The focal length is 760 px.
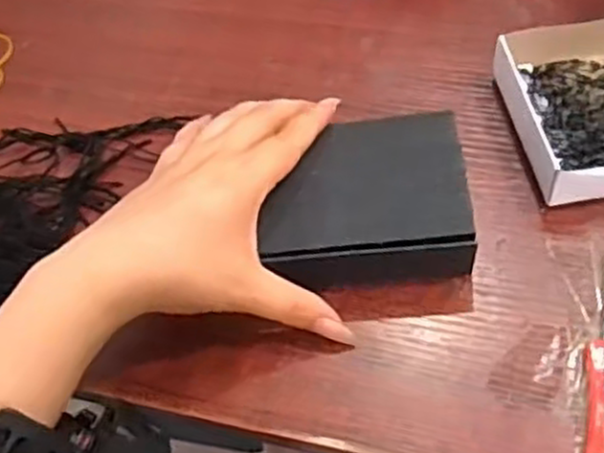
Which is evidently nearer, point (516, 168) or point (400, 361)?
point (400, 361)

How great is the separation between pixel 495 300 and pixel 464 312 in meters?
0.015

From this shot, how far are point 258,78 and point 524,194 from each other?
0.551ft

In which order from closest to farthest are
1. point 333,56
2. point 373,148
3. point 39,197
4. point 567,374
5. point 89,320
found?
1. point 89,320
2. point 567,374
3. point 373,148
4. point 39,197
5. point 333,56

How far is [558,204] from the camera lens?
373 mm

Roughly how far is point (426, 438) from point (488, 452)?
25 millimetres

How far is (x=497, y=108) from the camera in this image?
41.7 cm

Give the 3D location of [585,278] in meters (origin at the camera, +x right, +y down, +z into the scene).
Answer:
(0.129, 0.022, 0.353)

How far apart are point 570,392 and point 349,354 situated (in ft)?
0.303

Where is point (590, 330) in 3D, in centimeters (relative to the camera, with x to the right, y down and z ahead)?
(12.5, 4.4, 33.8)

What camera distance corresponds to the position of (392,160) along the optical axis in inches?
14.19

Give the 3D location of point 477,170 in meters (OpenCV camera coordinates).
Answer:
(0.090, -0.030, 0.392)

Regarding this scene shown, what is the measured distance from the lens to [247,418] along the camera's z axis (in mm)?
332

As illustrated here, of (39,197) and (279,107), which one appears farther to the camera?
(39,197)

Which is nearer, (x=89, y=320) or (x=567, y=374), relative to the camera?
(x=89, y=320)

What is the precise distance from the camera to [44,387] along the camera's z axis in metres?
0.286

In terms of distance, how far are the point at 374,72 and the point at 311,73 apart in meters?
0.037

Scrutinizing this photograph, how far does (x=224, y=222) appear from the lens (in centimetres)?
31.9

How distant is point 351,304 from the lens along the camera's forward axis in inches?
14.00

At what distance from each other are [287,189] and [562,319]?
0.440 feet

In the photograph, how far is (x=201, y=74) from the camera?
0.450 meters

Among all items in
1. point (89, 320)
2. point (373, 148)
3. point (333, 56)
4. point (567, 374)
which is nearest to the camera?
point (89, 320)

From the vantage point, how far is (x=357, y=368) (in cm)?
33.9
